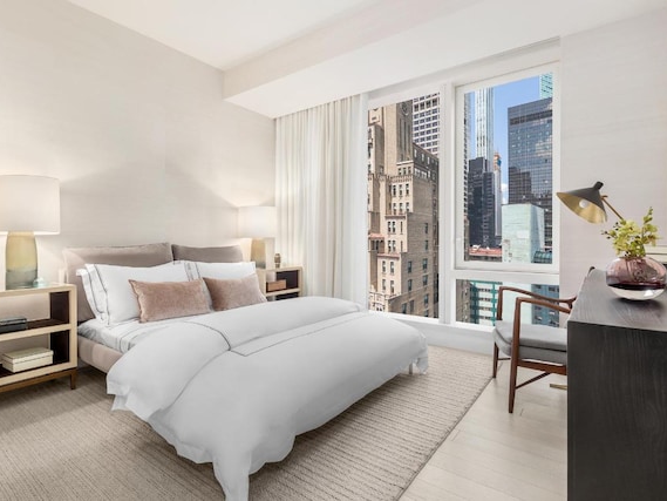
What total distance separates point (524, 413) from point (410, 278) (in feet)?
6.63

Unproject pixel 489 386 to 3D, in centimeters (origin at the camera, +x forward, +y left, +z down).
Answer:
(262, -111, 96)

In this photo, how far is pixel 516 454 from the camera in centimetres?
181

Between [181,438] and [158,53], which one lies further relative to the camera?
[158,53]

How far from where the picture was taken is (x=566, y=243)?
2873 millimetres

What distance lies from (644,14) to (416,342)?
2.78m

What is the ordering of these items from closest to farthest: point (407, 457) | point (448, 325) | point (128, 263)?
point (407, 457), point (128, 263), point (448, 325)

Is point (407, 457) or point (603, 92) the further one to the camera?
point (603, 92)

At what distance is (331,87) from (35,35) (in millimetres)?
2439

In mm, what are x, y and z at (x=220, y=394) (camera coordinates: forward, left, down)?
(1556, 472, 606)

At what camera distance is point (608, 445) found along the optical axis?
0.79m

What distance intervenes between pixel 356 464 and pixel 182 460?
82 cm

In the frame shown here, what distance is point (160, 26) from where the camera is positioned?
3271 mm

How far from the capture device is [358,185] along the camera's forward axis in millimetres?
4066

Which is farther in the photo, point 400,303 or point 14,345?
point 400,303

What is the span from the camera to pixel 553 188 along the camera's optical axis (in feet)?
10.3

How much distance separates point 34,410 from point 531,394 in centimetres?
318

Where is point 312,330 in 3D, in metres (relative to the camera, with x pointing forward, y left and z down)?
(2.29, 0.13, 0.49)

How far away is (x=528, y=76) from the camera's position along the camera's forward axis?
329cm

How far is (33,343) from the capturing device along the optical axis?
9.26ft

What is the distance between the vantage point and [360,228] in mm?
4085

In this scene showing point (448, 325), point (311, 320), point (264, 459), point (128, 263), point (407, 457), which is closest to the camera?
point (264, 459)

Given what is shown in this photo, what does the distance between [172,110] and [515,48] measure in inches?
125
